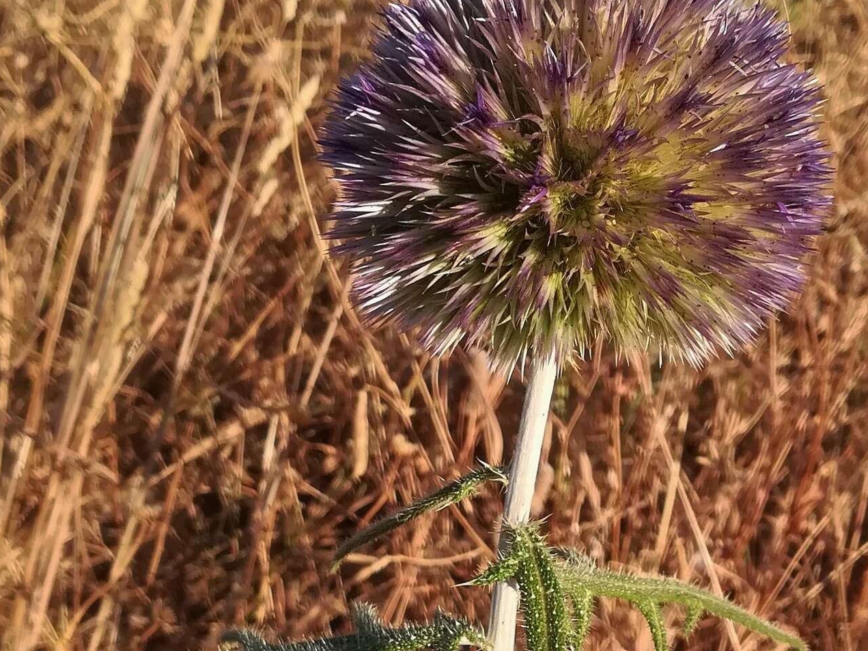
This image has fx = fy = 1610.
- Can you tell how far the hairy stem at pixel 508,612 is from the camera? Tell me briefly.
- The hairy stem at pixel 508,612 sits about 218 millimeters away.
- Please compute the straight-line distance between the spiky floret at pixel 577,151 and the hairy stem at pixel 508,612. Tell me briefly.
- It comes to 63 millimeters.
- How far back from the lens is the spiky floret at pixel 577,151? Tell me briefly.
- I'd estimate 217 millimeters.
